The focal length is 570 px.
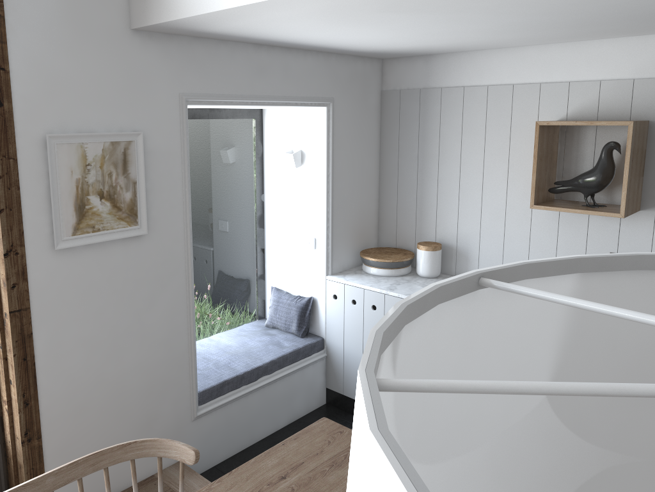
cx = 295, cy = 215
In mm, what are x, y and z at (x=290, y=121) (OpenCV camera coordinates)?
(-29, -620, 3722)

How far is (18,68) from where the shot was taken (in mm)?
2166

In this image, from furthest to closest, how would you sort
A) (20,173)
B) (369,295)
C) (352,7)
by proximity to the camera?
(369,295) → (20,173) → (352,7)

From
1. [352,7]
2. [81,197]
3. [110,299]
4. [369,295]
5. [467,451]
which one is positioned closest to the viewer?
[467,451]

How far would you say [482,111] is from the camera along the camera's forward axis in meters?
3.39

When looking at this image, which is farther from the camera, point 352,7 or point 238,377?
point 238,377

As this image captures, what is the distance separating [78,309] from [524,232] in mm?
2453

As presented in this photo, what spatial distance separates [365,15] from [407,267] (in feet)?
6.33

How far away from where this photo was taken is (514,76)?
324cm

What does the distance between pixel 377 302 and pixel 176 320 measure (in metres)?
1.23

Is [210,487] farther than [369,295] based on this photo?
No

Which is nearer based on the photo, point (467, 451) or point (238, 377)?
point (467, 451)

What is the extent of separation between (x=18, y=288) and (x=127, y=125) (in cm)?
82

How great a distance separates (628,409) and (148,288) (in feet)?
8.18

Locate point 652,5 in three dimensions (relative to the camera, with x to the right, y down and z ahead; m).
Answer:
(1.28, -0.75, 2.02)

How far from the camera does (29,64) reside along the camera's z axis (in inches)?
86.4

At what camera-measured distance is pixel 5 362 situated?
2328 millimetres

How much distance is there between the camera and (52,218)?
233 cm

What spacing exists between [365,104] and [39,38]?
2136 mm

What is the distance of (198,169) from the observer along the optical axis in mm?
3568

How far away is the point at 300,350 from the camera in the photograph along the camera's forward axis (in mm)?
3589

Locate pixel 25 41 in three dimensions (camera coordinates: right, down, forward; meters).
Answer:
(-1.04, -0.67, 2.17)

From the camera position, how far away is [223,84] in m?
2.89
